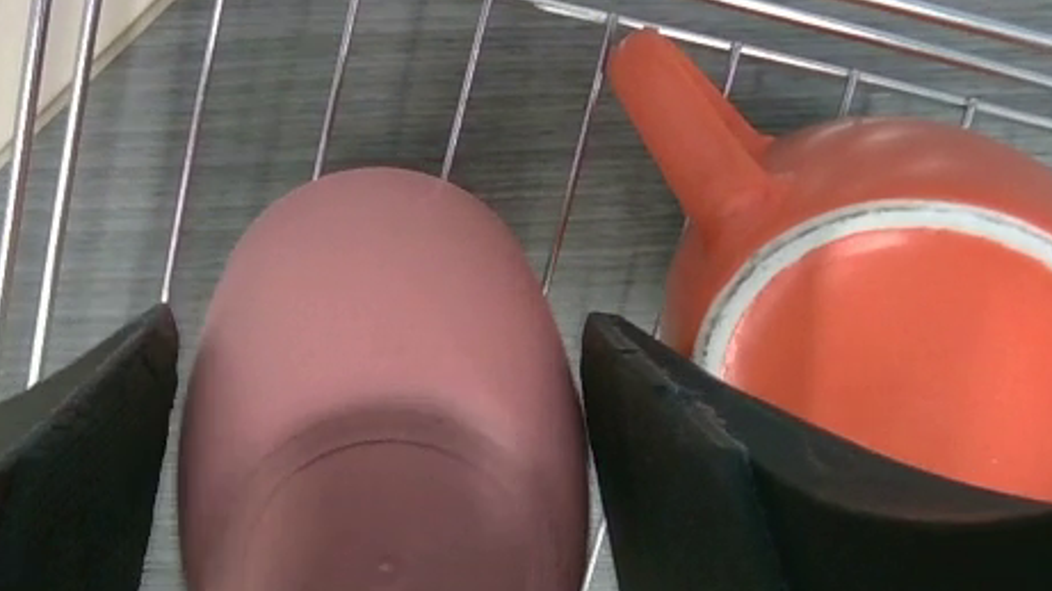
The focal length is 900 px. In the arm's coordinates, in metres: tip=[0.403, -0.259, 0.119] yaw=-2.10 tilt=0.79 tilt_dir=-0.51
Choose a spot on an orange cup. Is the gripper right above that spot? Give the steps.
Orange cup: at (920, 332)
Going straight down, the gripper lands at: (388, 331)
Error right in the image ≈ 0.070 m
Error up in the image ≈ 0.006 m
Image right, in the arm's axes = (cos(yaw), sin(yaw)) = (cos(-2.10), sin(-2.10)) = (-0.505, -0.863)
Image up, in the arm's axes = (-sin(yaw), cos(yaw)) = (0.863, -0.505)
Move = error right × image right + error up × image up = 0.070 × (-0.505, -0.863) + 0.006 × (0.863, -0.505) = (-0.030, -0.063) m
Target = tip + move = (0.403, -0.259) + (-0.030, -0.063) = (0.373, -0.322) m
Distance to move = √((-0.030)² + (-0.063)²) = 0.070 m
Lined up (within 0.02 m)? 0.070 ≥ 0.02, so no
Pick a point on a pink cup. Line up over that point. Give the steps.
Pink cup: at (386, 537)
Going straight down, the gripper lands at: (388, 331)
Error right in the image ≈ 0.001 m
Error up in the image ≈ -0.016 m
Image right, in the arm's axes = (cos(yaw), sin(yaw)) = (cos(-2.10), sin(-2.10)) = (-0.505, -0.863)
Image up, in the arm's axes = (-sin(yaw), cos(yaw)) = (0.863, -0.505)
Move = error right × image right + error up × image up = 0.001 × (-0.505, -0.863) + (-0.016) × (0.863, -0.505) = (-0.014, 0.007) m
Target = tip + move = (0.403, -0.259) + (-0.014, 0.007) = (0.389, -0.252) m
Distance to move = √((-0.014)² + 0.007²) = 0.016 m
Lined up before the move (within 0.02 m)? 0.016 < 0.02, so yes
